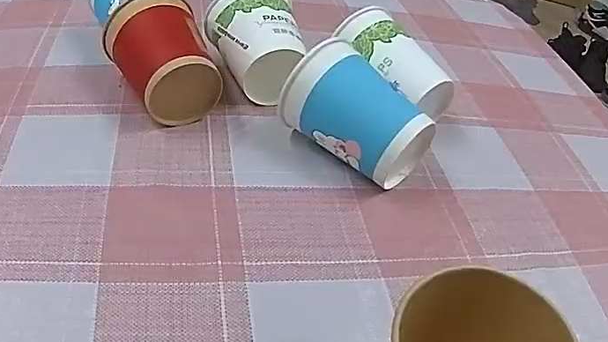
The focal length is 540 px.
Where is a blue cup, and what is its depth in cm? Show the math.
Location: (339, 103)
Edge pixels: (327, 150), (386, 80)
Apparent size = sqrt((386 - 327)^2 + (150 - 80)^2) = 92 px
Real size ≈ 5.8 cm
Depth = focal length * real size / apparent size = 540 * 5.8 / 92 = 34.0 cm
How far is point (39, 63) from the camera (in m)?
0.419
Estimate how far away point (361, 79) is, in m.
0.323
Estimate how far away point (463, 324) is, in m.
0.200
